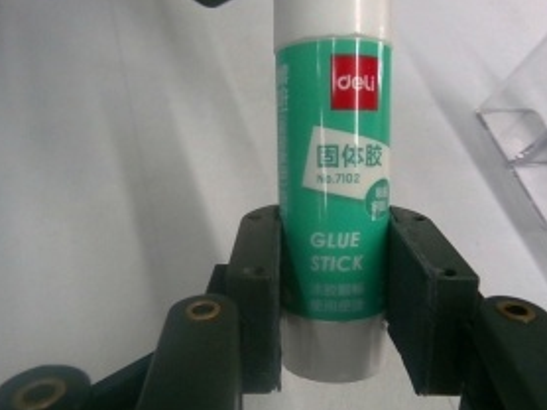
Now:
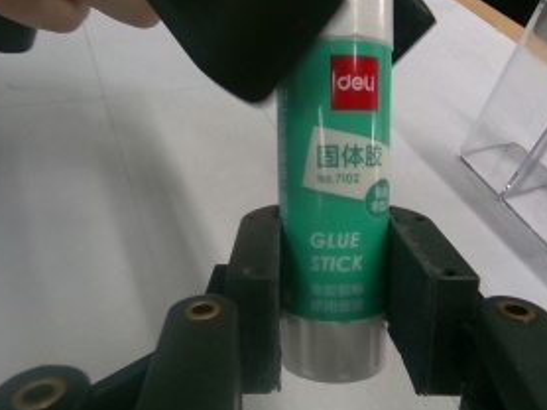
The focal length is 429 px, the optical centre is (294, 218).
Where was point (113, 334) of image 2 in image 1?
[90, 234]
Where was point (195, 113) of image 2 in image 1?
hidden
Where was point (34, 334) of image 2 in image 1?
[0, 219]
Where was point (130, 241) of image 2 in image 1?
[119, 135]
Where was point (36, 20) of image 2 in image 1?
out of view
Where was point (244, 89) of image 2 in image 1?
moved
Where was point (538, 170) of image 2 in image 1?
out of view
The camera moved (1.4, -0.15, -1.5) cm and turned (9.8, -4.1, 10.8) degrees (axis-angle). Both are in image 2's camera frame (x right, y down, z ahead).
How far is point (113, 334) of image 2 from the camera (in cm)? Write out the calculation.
Match in image 1: (90, 234)
Lens distortion: small
Without the rotation = (90, 234) rotated by (-9.8, 4.1, -10.8) degrees = (135, 342)
Parallax in x = 135 - 113 = 22 px
Pixels from centre = 135 - 294 = -159 px
Depth = (focal length * move right - pixels from centre * move ahead) / parallax = (429 * 1.4 - (-159) * (-1.5)) / 22 = (600.6 - 238.5) / 22 = 362.1 / 22 = 16.5 cm
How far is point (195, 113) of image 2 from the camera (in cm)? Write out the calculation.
Match in image 1: hidden, so can't triangulate
Estimated depth ≈ 26.5 cm
